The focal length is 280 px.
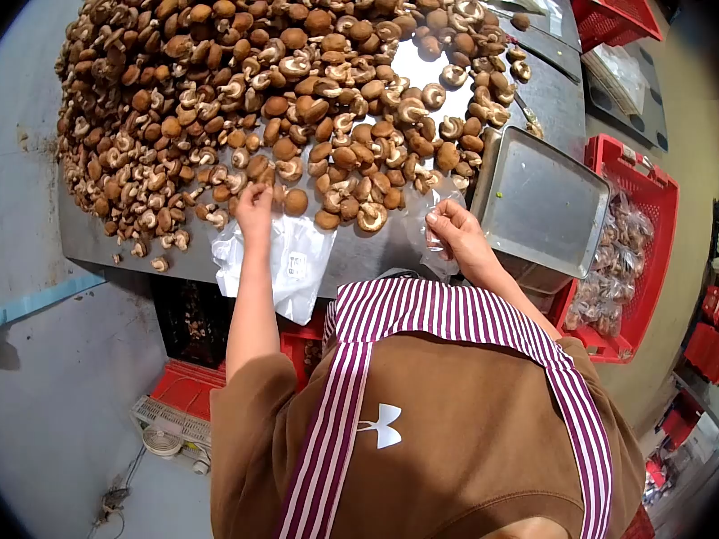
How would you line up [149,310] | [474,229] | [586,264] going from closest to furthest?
1. [474,229]
2. [586,264]
3. [149,310]

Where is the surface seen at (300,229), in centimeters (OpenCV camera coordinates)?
(-12.4, -8.5, 57.5)

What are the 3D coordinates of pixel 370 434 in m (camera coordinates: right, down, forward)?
(0.009, 0.127, 0.186)

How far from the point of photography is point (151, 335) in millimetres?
1253

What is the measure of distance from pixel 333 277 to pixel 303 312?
10.5cm

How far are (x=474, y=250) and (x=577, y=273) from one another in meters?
0.36

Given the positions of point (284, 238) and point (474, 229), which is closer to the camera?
point (474, 229)

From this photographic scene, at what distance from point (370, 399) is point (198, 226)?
1.970 ft

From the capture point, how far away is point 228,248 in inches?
22.64

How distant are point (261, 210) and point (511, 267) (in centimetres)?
52.9

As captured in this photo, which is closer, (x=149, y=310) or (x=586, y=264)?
(x=586, y=264)

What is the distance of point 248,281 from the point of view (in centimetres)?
42.2

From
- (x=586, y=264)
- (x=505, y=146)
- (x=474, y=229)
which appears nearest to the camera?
(x=474, y=229)

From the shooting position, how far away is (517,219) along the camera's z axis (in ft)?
1.52

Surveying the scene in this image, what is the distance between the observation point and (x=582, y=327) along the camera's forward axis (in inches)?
26.40

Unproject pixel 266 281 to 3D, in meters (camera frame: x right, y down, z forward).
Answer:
(-0.157, 0.021, 0.450)

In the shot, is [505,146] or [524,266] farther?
[524,266]

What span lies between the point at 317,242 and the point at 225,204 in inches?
9.57

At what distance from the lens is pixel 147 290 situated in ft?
4.23

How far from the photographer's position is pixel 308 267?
59.2 centimetres

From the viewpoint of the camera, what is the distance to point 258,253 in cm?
43.7

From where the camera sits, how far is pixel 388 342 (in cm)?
26.2

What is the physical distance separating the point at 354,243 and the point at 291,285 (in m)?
0.17
